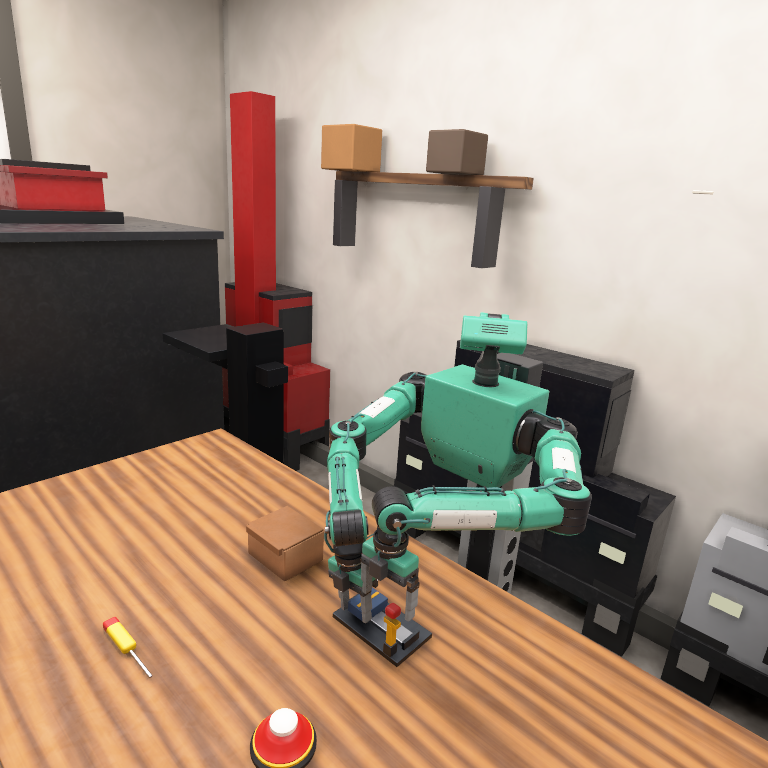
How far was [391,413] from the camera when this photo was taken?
64.19 inches

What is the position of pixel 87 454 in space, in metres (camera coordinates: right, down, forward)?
(-1.432, 0.340, 2.651)

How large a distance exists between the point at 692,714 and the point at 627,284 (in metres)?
1.659

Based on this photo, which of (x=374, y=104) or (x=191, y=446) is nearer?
(x=191, y=446)

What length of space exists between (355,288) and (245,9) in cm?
197.0

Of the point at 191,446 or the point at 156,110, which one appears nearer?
the point at 191,446

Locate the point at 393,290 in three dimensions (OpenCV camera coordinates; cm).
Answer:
(5.5, -53.9, 316.6)

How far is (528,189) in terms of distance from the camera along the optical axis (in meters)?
2.432

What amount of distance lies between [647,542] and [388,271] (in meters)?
1.910

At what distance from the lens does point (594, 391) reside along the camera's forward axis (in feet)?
7.300

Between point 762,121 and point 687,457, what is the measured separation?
4.143ft

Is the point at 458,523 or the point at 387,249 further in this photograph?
the point at 387,249

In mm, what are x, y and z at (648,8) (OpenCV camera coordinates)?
(983, -1395, 2039)

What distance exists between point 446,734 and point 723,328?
1.806m

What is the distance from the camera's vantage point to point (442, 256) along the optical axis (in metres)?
2.888

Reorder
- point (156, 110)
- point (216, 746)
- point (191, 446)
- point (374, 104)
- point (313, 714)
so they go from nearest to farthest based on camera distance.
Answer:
1. point (216, 746)
2. point (313, 714)
3. point (191, 446)
4. point (374, 104)
5. point (156, 110)

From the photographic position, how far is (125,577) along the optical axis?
1.353m

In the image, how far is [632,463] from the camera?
7.953 ft

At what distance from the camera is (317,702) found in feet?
3.462

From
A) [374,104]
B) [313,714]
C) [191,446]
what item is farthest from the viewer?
[374,104]

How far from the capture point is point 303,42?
3252 millimetres

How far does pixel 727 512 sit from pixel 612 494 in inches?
18.26

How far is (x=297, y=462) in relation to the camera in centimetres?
367.4
